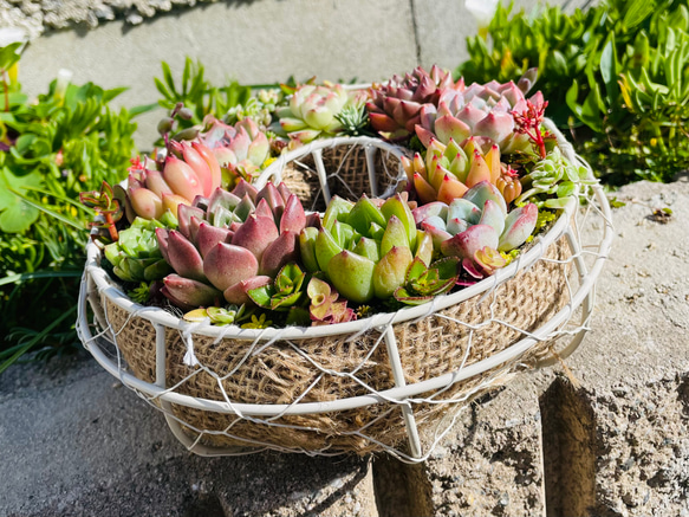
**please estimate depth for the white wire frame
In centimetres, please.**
50.4 cm

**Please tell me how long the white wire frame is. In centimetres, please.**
29.2 cm

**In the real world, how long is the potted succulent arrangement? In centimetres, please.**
31.2 cm

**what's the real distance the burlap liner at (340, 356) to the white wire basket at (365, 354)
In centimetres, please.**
1.4 cm

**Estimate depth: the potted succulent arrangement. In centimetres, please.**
51.3 cm

